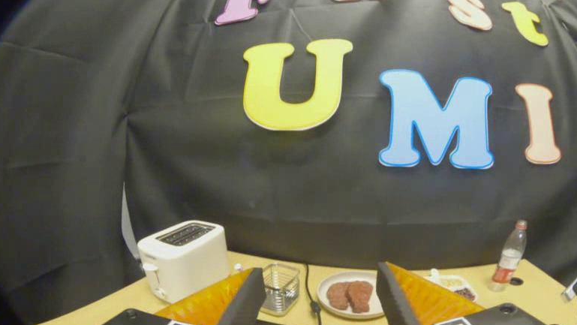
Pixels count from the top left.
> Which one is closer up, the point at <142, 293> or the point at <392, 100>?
The point at <142, 293>
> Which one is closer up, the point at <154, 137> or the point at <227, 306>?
The point at <227, 306>
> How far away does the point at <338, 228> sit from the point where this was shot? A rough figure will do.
64 centimeters
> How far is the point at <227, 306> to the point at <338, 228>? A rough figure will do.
59 centimeters
